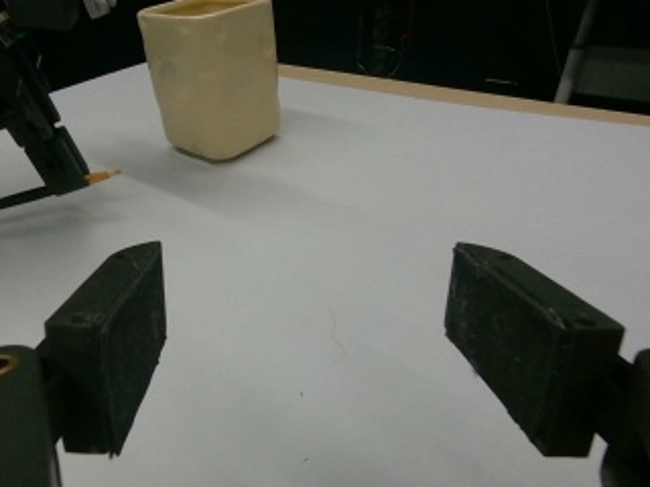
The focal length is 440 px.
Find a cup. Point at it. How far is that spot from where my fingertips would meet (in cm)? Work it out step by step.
Where the fingertips would meet: pixel (302, 268), depth ≈ 11.2 cm
Cup: pixel (210, 45), depth ≈ 29.2 cm
Forward = object depth - fingertip depth = 29.2 - 11.2 = 18.0 cm
Right of the fingertips ≈ -4.7 cm
Down from the fingertips ≈ -13.8 cm
Distance = √(forward² + right² + down²) = √(18.0² + (-4.7)² + (-13.8)²) = 23.2 cm
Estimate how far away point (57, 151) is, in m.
0.276
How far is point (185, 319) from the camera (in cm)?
21.7
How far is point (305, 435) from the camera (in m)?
0.163
